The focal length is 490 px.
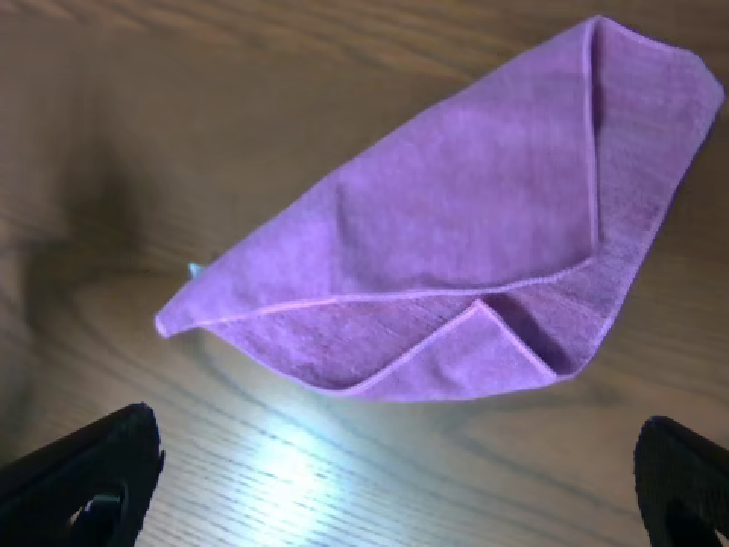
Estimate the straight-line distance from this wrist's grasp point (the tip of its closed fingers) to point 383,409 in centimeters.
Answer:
23.2

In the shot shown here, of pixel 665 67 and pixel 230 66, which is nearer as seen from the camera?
pixel 665 67

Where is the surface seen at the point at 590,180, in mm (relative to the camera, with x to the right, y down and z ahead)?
(138, -57, 292)

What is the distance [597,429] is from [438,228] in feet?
0.512

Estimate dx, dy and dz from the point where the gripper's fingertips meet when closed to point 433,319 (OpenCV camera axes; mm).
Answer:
(39, -5, 221)

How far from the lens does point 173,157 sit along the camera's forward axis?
1.258ft

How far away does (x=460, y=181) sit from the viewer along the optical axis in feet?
1.035

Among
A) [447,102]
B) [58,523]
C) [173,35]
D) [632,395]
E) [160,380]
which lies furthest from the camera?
[173,35]

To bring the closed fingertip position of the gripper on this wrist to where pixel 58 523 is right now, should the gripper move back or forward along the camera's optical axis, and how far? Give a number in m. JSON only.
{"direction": "back", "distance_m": 0.022}

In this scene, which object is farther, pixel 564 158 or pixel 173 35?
pixel 173 35

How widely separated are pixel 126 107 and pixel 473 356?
12.98 inches

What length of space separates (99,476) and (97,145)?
15.27 inches

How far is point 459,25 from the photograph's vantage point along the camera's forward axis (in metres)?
0.340

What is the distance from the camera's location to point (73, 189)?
403 mm

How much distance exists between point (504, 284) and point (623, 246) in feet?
0.244

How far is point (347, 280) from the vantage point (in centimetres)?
31.5

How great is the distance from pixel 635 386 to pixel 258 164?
0.292 metres

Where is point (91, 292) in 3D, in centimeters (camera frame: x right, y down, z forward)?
(-20.7, 1.4, 38.7)

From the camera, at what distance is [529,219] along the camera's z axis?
0.303m

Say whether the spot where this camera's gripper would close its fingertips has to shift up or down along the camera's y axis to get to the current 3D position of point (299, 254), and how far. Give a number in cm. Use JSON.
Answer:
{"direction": "up", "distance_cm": 4.7}

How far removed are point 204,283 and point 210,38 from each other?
0.197 m

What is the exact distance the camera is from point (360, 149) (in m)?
0.346

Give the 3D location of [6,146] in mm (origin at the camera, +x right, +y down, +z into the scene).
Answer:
(-296, -105, 424)

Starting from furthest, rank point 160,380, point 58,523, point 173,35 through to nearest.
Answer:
point 173,35 → point 160,380 → point 58,523

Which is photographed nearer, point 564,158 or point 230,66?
point 564,158

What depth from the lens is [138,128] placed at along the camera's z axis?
394 millimetres

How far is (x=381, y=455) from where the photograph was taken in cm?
31.7
